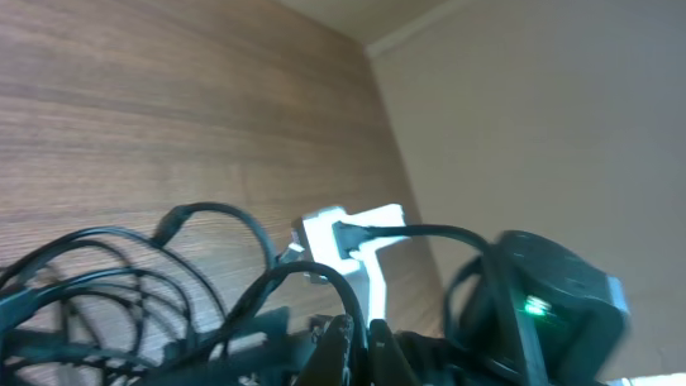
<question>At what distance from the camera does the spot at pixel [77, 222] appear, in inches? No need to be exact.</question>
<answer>roughly 13 in</answer>
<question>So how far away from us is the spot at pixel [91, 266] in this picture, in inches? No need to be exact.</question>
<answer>roughly 13 in</answer>
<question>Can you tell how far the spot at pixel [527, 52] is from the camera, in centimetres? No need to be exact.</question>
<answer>roughly 74 cm</answer>
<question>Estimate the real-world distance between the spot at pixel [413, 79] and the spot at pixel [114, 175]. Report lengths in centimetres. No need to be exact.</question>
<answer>roughly 65 cm</answer>
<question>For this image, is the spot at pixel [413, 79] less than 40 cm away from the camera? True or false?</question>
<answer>false</answer>
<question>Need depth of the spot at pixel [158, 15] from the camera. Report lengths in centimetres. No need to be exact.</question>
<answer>roughly 48 cm</answer>
